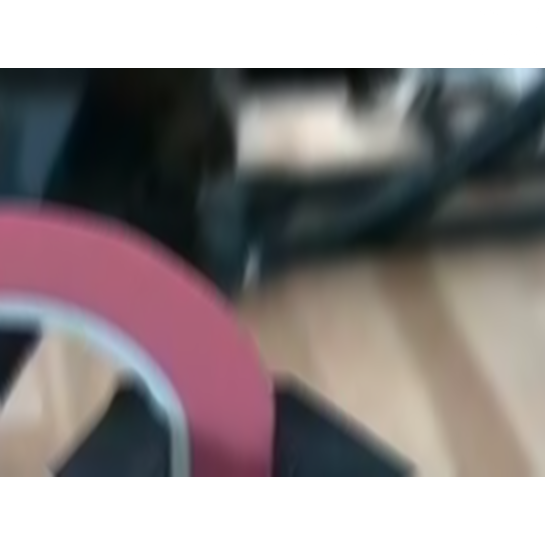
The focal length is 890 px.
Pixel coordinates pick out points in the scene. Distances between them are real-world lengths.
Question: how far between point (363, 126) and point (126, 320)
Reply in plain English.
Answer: Looks like 0.642 m.

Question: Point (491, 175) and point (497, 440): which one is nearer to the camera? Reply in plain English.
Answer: Point (497, 440).

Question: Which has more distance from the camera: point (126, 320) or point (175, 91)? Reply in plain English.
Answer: I think point (175, 91).

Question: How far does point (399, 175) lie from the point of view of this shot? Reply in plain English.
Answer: Somewhere near 0.605 m.

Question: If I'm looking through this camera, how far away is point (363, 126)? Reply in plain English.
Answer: Close to 0.715 m.

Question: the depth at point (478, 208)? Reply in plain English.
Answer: Maybe 0.648 m.

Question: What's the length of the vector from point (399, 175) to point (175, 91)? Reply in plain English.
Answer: Best guess: 0.445 m.

